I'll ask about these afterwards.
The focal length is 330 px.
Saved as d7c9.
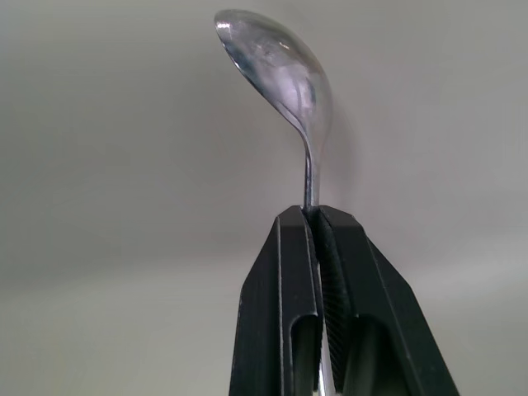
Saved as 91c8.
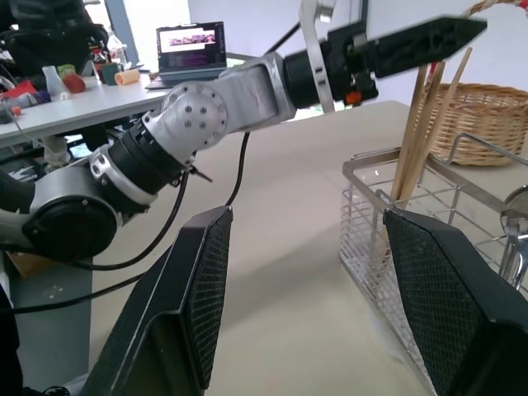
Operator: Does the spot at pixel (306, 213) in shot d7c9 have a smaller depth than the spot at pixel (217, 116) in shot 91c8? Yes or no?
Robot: Yes.
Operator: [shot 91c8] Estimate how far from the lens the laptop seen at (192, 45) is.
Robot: About 53.4 inches.
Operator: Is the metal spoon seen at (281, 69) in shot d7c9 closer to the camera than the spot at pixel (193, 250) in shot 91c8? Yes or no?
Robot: No.
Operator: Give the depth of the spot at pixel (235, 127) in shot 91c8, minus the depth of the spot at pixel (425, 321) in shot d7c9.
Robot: 8.7 inches.
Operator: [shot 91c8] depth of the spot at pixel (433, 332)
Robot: About 2.8 inches.
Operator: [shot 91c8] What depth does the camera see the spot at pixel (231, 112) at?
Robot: About 10.8 inches.
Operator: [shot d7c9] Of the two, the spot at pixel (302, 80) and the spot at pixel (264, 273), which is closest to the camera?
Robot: The spot at pixel (264, 273).
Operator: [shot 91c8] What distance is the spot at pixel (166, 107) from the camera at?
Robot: About 10.7 inches.
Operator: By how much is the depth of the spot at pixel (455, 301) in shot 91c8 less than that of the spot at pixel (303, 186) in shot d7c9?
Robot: 1.8 inches.
